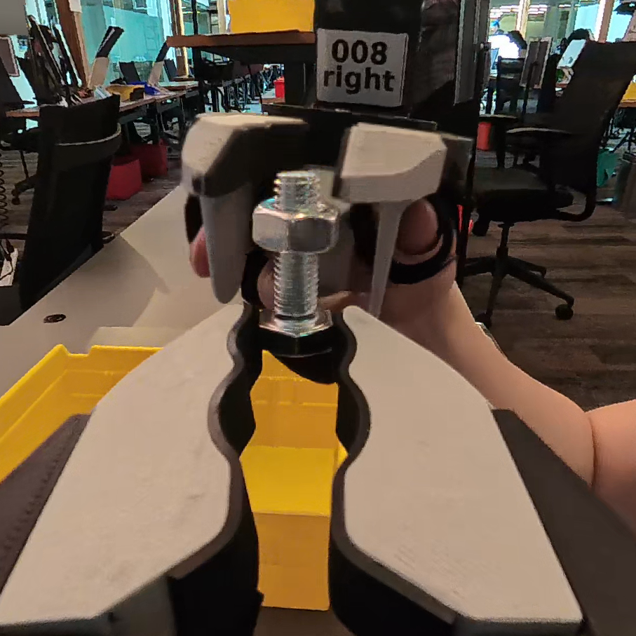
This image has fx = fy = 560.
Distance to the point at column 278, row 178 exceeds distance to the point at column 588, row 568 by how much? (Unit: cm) 4.4 cm
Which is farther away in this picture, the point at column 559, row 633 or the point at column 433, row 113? the point at column 433, row 113
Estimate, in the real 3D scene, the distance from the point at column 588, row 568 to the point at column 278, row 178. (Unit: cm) 8.4 cm
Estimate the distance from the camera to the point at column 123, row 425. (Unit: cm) 8.9 cm
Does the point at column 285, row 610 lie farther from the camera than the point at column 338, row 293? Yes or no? yes
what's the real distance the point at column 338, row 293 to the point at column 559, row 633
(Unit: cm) 17.9 cm
